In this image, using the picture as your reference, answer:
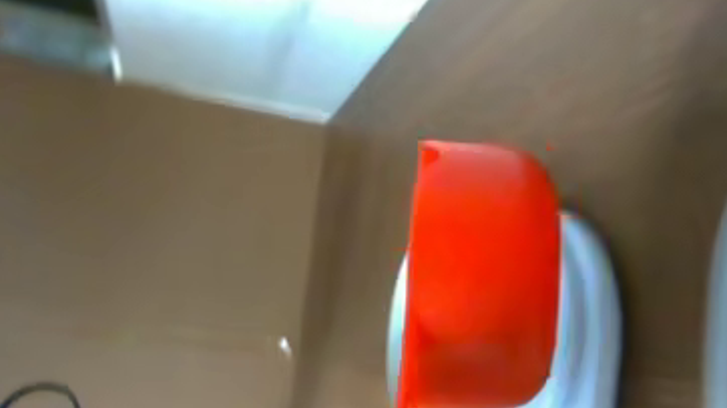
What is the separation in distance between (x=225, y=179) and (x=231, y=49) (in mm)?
268

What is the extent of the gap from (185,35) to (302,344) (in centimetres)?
52.5

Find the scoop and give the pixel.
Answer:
(478,284)

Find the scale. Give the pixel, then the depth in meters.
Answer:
(583, 398), 0.302 meters

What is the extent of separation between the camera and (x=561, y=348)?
0.309m

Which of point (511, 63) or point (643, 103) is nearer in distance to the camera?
point (643, 103)

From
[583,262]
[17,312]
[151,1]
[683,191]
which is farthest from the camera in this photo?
[17,312]

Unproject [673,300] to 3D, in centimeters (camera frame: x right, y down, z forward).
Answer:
(14.3, 4.4, 28.8)

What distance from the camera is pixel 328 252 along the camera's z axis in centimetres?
103.8

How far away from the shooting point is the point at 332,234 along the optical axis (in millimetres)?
1043

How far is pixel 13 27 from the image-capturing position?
42.41 inches

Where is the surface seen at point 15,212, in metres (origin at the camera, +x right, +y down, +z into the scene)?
(-0.552, 0.015, 1.079)

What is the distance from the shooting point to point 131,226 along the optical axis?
1122 millimetres

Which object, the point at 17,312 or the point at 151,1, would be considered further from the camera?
the point at 17,312

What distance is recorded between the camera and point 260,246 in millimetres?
1171

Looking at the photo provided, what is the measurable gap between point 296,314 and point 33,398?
433mm

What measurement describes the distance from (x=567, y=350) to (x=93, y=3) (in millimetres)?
844

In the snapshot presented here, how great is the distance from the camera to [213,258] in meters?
1.149

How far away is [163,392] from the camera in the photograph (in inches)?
43.09
